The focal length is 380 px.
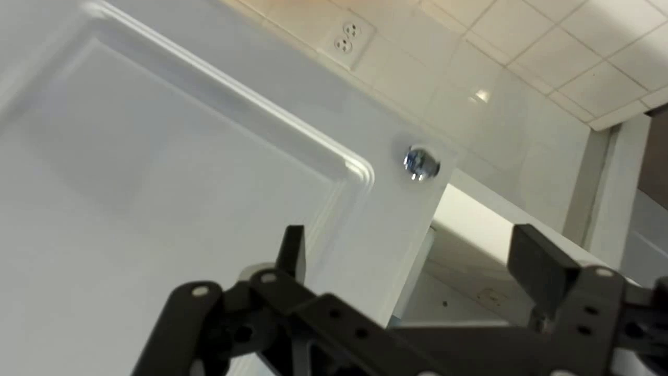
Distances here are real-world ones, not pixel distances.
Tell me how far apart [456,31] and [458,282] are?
1.685 ft

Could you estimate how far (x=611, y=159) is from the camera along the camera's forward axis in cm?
81.7

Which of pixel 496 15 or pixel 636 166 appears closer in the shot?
pixel 496 15

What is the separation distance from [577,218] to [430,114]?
381 millimetres

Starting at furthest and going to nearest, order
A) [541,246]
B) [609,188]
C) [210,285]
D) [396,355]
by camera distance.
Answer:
[609,188], [541,246], [210,285], [396,355]

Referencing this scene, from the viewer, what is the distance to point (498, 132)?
2.546 ft

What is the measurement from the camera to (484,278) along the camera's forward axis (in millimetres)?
541

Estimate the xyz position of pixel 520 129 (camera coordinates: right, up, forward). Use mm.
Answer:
(381, 127, 796)

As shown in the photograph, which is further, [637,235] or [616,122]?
[637,235]

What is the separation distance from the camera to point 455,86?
0.767 metres

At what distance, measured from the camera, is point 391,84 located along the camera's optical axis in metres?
0.723

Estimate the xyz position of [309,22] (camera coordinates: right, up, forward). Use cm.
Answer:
(-5.0, 30.5, 69.7)

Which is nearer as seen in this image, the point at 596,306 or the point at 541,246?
the point at 596,306

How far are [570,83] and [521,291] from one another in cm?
49.1

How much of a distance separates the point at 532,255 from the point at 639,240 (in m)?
2.452

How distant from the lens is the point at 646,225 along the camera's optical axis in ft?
6.747

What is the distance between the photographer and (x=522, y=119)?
802mm

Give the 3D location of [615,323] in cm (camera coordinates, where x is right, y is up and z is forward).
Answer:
(6.4, -3.0, 8.8)

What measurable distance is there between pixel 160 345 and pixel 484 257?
1.472 feet

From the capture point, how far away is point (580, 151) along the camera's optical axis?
2.730 ft

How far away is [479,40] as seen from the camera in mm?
792

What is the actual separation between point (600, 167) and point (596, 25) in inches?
12.66

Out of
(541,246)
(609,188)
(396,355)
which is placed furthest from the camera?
(609,188)
